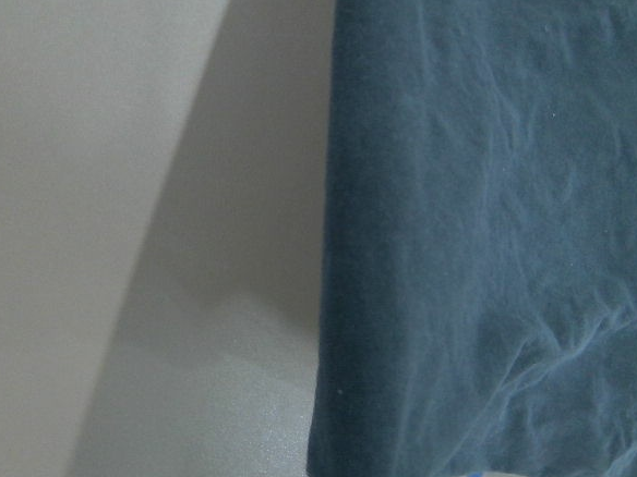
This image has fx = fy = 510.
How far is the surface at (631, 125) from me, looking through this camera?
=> 27.7 cm.
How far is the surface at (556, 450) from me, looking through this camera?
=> 27.6 cm.
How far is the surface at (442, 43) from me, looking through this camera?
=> 20.8 cm.
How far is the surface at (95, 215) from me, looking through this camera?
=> 18.2 cm.
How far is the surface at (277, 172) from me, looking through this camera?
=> 20.5 cm.
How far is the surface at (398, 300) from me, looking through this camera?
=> 18.2 cm.
